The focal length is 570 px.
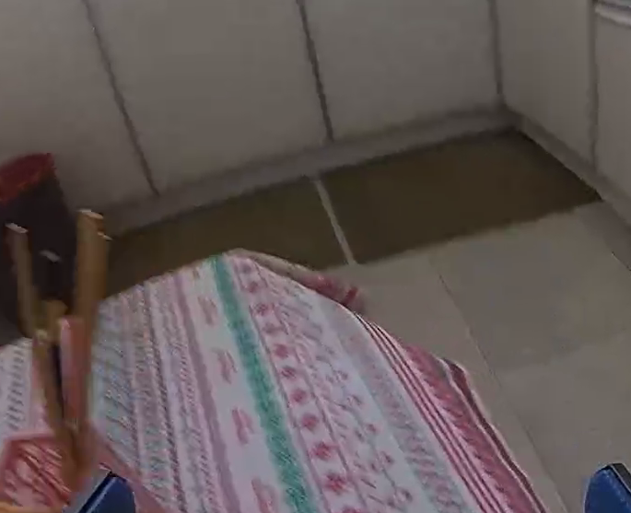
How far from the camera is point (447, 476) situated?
0.321 meters

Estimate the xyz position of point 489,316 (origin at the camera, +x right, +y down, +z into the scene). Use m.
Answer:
(0.255, 0.086, 0.804)

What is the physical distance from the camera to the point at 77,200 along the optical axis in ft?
3.944

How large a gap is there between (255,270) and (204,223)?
716mm

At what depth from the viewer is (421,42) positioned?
1.137 metres

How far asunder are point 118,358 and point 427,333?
468 mm

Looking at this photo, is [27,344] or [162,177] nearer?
[27,344]

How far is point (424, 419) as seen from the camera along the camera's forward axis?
363 mm

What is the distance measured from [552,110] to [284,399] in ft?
2.810

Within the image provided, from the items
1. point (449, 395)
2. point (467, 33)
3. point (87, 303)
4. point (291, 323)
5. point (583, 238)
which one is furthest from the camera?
point (467, 33)

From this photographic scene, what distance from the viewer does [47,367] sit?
0.784 ft

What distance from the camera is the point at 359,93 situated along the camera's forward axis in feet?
3.895

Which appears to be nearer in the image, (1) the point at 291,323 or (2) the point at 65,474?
(2) the point at 65,474

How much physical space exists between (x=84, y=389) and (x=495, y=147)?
1141 mm

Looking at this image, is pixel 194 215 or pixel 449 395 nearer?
pixel 449 395

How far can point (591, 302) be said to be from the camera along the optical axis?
774 millimetres

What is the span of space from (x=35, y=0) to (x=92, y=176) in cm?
41.2

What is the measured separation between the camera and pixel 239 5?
1.039 meters

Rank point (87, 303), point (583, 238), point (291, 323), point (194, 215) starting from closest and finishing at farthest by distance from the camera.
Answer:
point (87, 303) < point (291, 323) < point (583, 238) < point (194, 215)

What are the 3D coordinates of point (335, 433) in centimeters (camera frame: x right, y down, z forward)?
(1.3, 12.0, 37.2)

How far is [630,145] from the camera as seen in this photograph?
2.536 ft

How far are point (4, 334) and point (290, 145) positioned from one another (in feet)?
2.445

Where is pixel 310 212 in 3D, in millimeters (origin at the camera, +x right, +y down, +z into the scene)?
(-10, -91, 1166)
